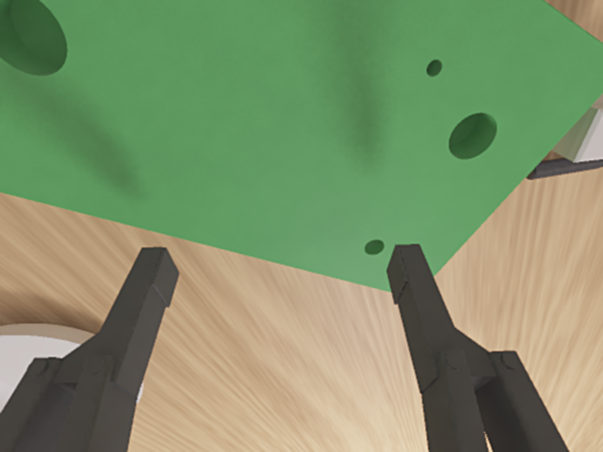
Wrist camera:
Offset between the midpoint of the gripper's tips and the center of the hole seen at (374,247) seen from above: 4.8 cm
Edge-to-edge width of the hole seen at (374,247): 1.0 cm
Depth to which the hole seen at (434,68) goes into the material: 0.7 cm
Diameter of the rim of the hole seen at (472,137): 1.9 cm
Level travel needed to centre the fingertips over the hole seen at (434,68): 8.2 cm
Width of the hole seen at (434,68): 0.5 cm
